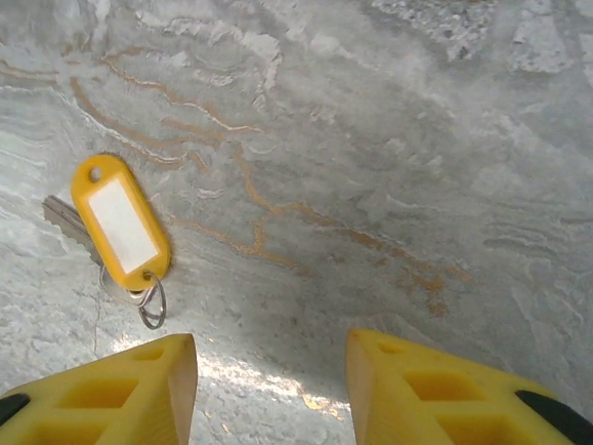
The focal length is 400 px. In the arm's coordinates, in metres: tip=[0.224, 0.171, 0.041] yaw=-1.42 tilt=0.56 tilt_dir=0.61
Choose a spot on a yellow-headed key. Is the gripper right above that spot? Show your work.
Yellow-headed key: at (120, 221)
Going straight down, the gripper lands at: (295, 322)
Offset right in the picture ≈ -0.056 m
Offset up in the picture ≈ 0.031 m
Picture right, in the arm's axes = (cos(yaw), sin(yaw)) = (cos(-1.42), sin(-1.42)) = (0.150, -0.989)
Picture up, in the arm's axes = (-sin(yaw), cos(yaw)) = (0.989, 0.150)
Move = offset right × picture right + offset up × picture up = -0.056 × (0.150, -0.989) + 0.031 × (0.989, 0.150) = (0.022, 0.060) m
New position = tip + move = (0.224, 0.171) + (0.022, 0.060) = (0.246, 0.231) m
Length of the move = √(0.022² + 0.060²) = 0.064 m
Lined up (within 0.02 m)? 0.064 ≥ 0.02, so no
